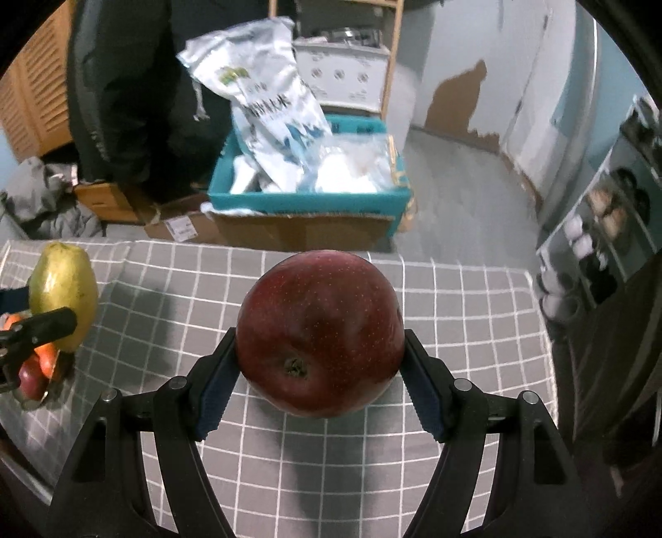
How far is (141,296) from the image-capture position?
0.850ft

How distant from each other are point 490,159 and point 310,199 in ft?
4.79

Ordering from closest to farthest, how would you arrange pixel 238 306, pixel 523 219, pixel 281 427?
pixel 281 427 → pixel 238 306 → pixel 523 219

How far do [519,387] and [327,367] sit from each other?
0.29 meters

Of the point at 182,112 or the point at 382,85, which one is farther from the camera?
the point at 382,85

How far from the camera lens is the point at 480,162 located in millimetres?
1180

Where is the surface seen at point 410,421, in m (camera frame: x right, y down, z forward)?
(0.094, 0.159, 0.217)

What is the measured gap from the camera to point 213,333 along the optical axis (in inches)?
10.08

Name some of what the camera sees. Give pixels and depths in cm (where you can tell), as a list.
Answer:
- mango [64, 296]
- dark red apple [321, 333]: 7.4 cm

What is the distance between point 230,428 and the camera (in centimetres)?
20.7

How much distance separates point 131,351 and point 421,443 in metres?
0.33

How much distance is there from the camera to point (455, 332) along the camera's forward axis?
26.5 centimetres

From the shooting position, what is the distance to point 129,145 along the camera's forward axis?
0.38 m

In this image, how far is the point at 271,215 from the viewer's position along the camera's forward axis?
1.385ft

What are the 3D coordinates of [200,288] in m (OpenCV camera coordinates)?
(-0.140, 0.024, 0.276)

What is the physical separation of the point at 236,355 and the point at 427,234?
86.6 cm

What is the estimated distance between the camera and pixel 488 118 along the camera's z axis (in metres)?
1.12

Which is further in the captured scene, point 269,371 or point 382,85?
point 382,85
